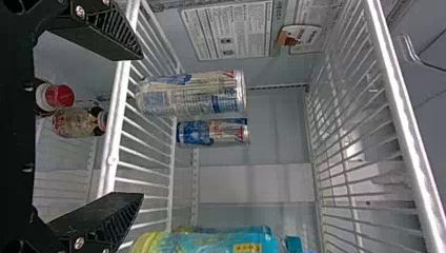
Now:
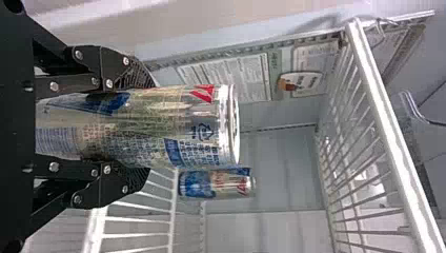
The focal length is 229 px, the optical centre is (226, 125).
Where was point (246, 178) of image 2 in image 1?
[244, 127]
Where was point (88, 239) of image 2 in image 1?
[106, 162]
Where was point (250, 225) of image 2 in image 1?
[241, 175]
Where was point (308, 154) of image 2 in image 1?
[297, 113]
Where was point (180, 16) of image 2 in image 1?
out of view
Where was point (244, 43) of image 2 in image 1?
out of view
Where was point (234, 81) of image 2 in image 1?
[236, 31]
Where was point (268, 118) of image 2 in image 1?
[263, 76]
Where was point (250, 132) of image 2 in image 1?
hidden
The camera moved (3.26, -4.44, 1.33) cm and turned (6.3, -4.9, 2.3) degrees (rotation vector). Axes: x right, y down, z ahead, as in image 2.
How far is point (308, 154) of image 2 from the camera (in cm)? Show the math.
Same point in image 1: (297, 113)
Lens distortion: small
With the camera's turn undone = (297, 113) rotated by (-6.3, 4.9, -2.3) degrees = (319, 135)
Disparity in y = 135 − 154 = -19 px
Pixels from centre = 135 − 125 = 10 px
Depth = (focal length × move down − pixels from centre × move ahead) / disparity = (229 × (-4.44) − 10 × 1.33) / (-19) = (-1016.76 − 13.3) / (-19) = -1030.06 / (-19) = 54.2 cm
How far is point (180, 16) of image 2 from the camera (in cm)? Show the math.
Same point in image 1: out of view, so can't triangulate
Depth ≈ 27.5 cm
